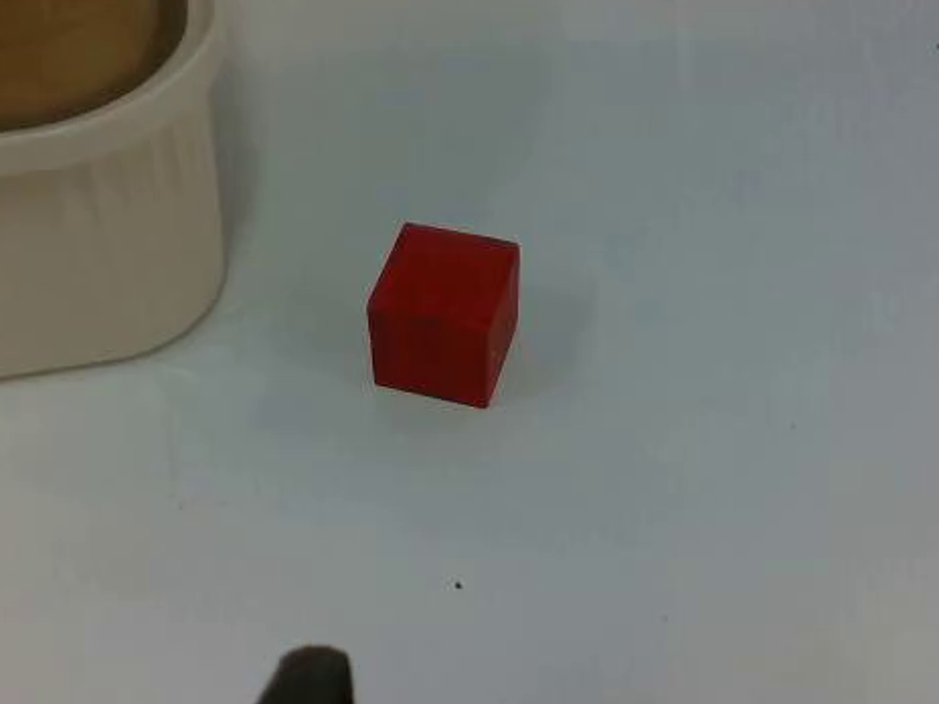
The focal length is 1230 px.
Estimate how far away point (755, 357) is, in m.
0.52
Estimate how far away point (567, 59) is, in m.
0.66
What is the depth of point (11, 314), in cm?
48.6
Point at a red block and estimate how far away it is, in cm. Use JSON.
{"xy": [442, 304], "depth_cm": 47.4}
